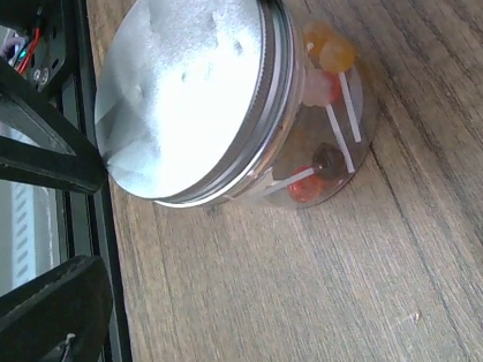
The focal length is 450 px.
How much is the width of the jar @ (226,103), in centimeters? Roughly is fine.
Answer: 7cm.
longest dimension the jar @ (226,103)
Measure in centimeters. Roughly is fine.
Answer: 10cm.
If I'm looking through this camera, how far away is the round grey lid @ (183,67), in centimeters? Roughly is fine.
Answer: 14cm.
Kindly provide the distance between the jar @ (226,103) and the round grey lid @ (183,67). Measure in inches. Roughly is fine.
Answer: 1in.
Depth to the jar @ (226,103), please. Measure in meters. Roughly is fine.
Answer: 0.13m.
